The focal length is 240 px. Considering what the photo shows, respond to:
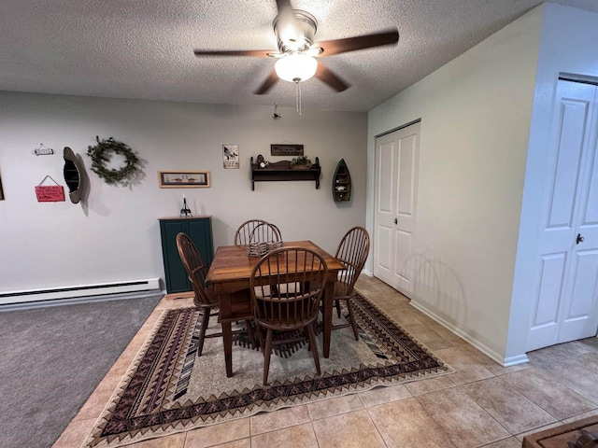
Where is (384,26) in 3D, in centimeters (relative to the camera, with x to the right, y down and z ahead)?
(60, -139, 169)

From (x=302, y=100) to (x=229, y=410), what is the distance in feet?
10.4

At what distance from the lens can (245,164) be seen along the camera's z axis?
3.28 metres

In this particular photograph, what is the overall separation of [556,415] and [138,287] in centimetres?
394

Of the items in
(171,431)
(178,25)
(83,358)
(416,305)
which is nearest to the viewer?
(171,431)

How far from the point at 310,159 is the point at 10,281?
3.97 metres

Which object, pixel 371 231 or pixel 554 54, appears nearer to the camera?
pixel 554 54

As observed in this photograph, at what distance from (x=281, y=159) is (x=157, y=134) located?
5.18 feet

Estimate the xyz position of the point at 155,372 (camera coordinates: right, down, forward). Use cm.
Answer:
(-106, 110, 178)

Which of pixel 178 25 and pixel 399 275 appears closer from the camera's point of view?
pixel 178 25

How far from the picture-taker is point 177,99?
2955mm

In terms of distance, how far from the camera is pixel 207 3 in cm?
145

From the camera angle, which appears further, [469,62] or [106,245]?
[106,245]

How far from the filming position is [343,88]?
2.07 meters

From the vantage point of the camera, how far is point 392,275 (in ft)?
10.6

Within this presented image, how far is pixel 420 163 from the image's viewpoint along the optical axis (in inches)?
101

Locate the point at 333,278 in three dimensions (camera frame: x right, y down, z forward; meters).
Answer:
(0.25, 0.40, 1.76)

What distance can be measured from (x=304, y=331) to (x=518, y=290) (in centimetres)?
169

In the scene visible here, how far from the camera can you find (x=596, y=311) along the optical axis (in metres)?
2.08

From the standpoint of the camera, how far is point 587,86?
172cm

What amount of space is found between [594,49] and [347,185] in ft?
7.86

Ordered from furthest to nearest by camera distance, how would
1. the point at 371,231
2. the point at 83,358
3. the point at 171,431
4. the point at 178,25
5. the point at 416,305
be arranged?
the point at 371,231 → the point at 416,305 → the point at 83,358 → the point at 178,25 → the point at 171,431

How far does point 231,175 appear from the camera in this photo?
3262 millimetres
